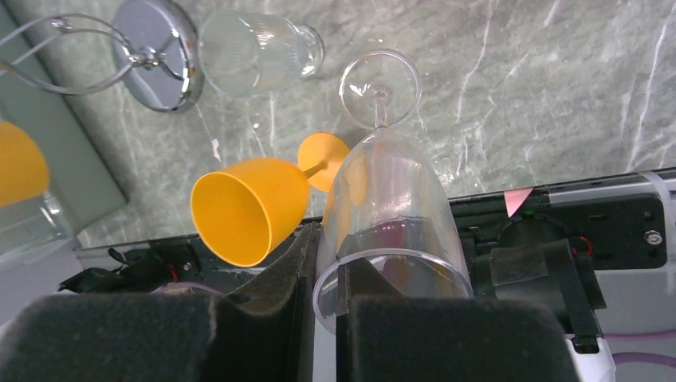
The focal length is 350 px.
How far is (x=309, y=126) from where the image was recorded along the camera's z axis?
1.338ft

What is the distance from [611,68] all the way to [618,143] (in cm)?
6.4

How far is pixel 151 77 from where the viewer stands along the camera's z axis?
0.452m

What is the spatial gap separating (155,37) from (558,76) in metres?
0.449

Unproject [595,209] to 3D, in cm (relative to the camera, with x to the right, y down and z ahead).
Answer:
(22.6, 1.8, 30.8)

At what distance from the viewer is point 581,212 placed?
0.313 m

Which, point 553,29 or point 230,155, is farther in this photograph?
point 230,155

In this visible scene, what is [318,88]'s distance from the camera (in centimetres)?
38.5

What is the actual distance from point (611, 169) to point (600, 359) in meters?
0.177

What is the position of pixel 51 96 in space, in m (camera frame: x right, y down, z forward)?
(-0.479, -0.152, 0.560)

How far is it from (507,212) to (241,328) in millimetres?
349

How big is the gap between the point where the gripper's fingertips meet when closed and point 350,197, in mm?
23

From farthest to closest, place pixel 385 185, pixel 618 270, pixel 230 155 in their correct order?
pixel 230 155
pixel 618 270
pixel 385 185

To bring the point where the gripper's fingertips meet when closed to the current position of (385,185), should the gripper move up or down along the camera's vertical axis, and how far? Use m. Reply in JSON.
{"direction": "up", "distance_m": 0.020}

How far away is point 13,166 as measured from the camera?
0.333 meters

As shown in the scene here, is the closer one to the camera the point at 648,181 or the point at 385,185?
the point at 385,185

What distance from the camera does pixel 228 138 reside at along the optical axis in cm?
46.6

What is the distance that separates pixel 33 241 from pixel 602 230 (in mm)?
705

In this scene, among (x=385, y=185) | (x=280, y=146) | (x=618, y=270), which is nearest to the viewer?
(x=385, y=185)

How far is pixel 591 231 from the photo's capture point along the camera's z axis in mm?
316

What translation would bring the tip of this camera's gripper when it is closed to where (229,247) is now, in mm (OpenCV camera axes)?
(-95, 32, 156)

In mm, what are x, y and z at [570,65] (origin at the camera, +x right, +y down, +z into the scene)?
(188, -103, 284)

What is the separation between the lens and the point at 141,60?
0.431 metres

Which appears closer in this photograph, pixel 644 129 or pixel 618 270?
pixel 644 129

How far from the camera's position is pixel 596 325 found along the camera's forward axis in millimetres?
200

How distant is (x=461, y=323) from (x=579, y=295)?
0.225m

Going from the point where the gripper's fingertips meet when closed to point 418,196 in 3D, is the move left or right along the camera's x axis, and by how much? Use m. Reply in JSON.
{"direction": "right", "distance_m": 0.033}
